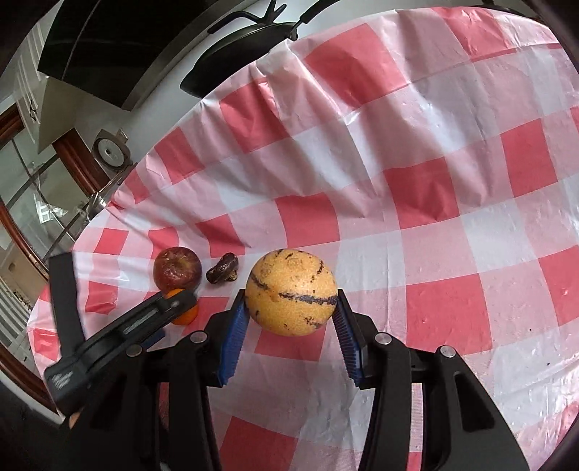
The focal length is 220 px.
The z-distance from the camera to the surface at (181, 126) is 0.19 metres.
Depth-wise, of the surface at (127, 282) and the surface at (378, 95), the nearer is the surface at (378, 95).
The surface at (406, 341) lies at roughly 0.11 metres from the camera.
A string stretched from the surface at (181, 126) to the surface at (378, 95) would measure 0.18 metres.
